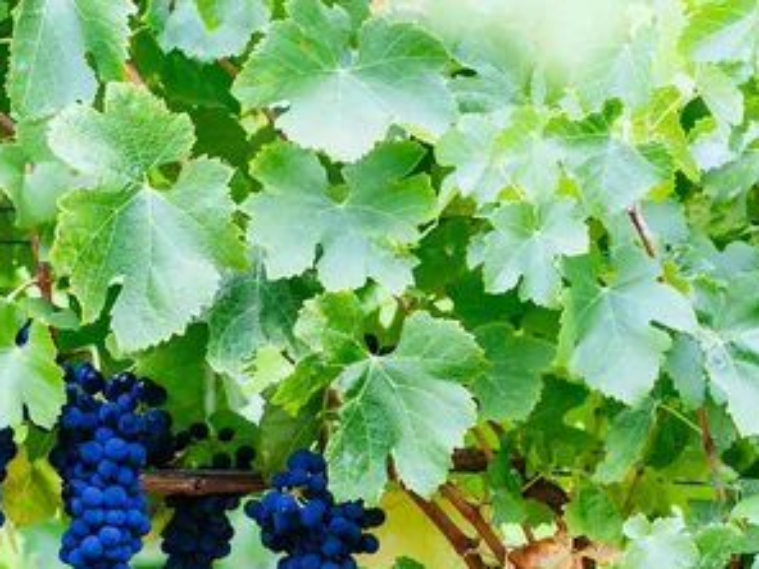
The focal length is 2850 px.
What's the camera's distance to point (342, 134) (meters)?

1.737

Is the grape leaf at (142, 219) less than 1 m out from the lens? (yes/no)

no

